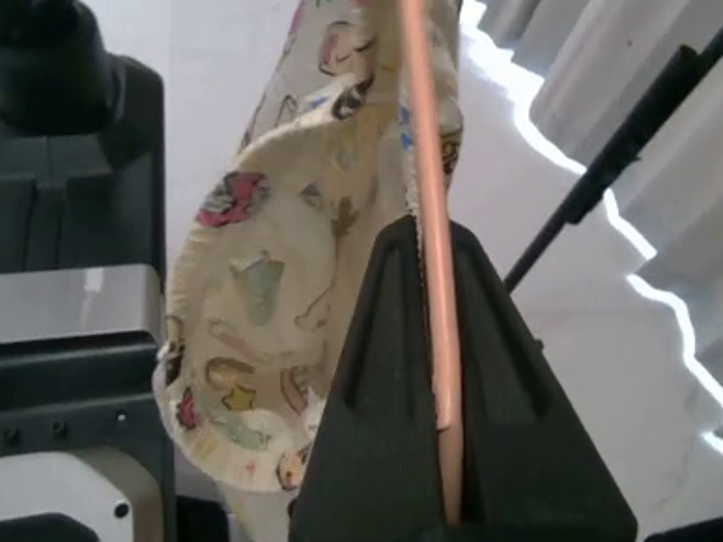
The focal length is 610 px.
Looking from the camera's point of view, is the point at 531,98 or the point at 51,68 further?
the point at 531,98

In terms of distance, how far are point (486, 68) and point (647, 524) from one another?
122.2 cm

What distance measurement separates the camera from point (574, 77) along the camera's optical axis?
59.08 inches

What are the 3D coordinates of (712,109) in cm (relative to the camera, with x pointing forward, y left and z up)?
(123.4, -73.9, 34.0)

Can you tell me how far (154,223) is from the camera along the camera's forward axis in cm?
42.4

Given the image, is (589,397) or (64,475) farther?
(589,397)

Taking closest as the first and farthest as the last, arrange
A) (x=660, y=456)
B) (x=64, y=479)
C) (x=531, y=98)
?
(x=64, y=479) → (x=660, y=456) → (x=531, y=98)

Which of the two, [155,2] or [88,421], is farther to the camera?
[155,2]

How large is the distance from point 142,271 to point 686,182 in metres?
1.263

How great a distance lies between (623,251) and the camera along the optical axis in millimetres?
1439

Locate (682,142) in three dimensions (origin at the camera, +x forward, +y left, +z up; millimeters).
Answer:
(1317, -718, 286)

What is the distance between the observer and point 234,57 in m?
1.484

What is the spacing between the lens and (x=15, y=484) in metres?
0.331

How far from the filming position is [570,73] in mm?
1502

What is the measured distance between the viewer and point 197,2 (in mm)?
1570

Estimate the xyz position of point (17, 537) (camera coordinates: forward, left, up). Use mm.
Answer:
(321, 180, -140)

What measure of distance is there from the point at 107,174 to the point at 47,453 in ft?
0.631

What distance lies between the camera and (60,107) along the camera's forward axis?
41.5 centimetres

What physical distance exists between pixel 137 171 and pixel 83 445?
19.3 centimetres

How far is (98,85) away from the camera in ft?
1.401

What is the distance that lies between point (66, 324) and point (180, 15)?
137.4 cm

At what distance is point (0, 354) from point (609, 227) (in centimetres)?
140.3

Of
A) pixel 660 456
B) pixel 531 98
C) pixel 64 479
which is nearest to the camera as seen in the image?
pixel 64 479
